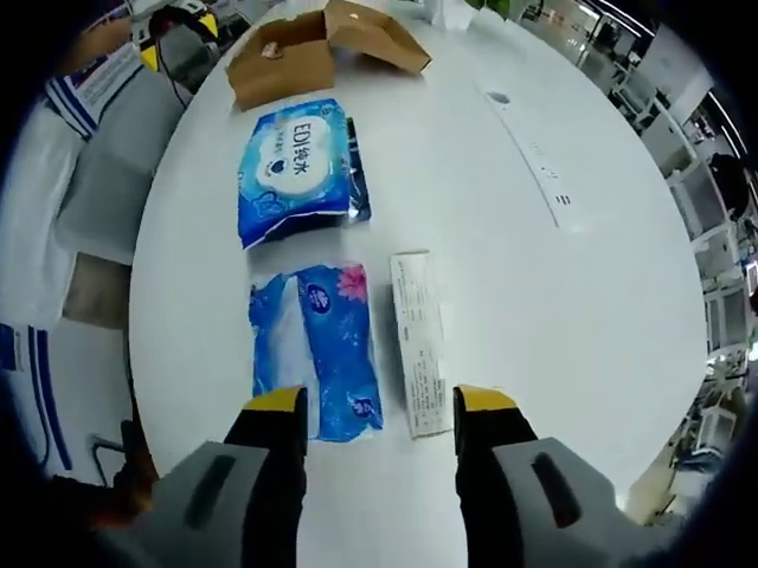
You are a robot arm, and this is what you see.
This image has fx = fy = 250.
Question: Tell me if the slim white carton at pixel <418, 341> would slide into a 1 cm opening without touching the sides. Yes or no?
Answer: No

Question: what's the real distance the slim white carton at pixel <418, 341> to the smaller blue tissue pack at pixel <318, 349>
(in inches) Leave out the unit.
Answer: 2.5

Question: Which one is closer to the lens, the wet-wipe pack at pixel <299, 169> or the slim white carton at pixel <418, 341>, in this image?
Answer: slim white carton

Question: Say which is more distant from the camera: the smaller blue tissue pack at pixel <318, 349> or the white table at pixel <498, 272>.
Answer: white table

